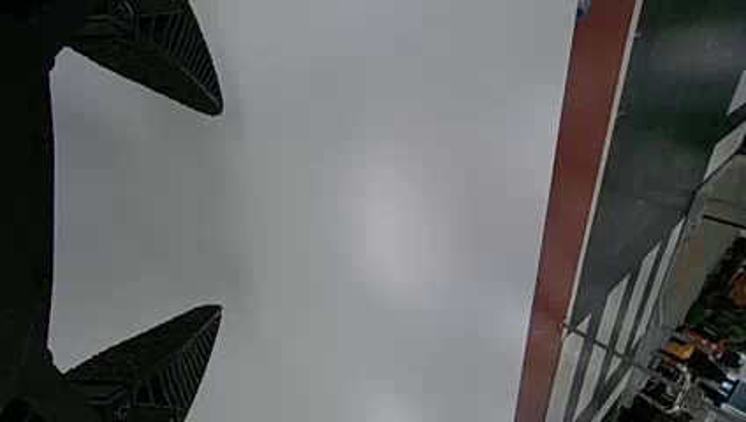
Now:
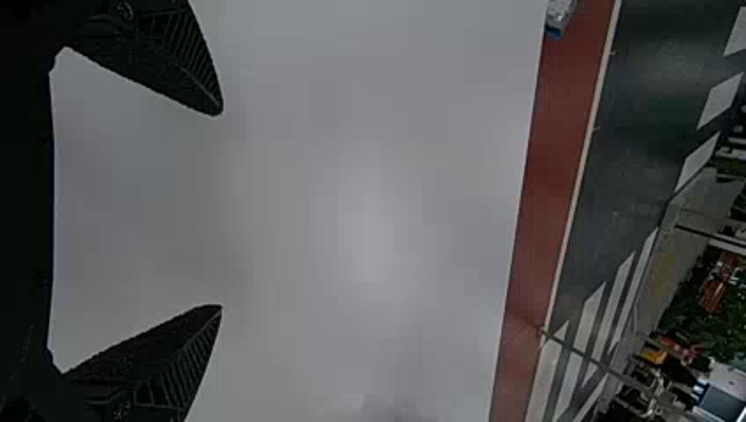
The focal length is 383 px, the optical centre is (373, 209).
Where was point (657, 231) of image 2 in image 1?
[683, 221]
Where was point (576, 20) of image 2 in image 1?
[600, 0]
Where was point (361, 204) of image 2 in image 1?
[393, 172]
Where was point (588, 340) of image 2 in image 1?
[611, 332]
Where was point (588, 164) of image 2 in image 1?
[612, 152]
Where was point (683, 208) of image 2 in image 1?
[712, 197]
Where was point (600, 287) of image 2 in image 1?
[625, 279]
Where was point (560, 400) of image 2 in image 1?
[582, 394]
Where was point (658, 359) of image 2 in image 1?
[685, 354]
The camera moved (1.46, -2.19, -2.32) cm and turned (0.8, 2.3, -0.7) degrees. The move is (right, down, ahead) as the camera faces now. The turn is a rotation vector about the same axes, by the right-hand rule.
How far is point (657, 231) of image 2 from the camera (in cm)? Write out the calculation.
Match in image 1: (683, 221)
Lens distortion: small
Corrected for the turn = (683, 221) rotated by (-0.8, -2.3, 0.7) degrees = (658, 229)
Shift in y = 229 - 231 = -2 px, too small to triangulate
Depth by eye ~ 551.2 cm
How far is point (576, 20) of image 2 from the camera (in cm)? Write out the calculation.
Match in image 1: (600, 0)
Lens distortion: small
Corrected for the turn = (600, 0) rotated by (-0.8, -2.3, 0.7) degrees = (581, 14)
Shift in y = 14 - 20 = -6 px, too small to triangulate
Depth by eye ~ 209.2 cm
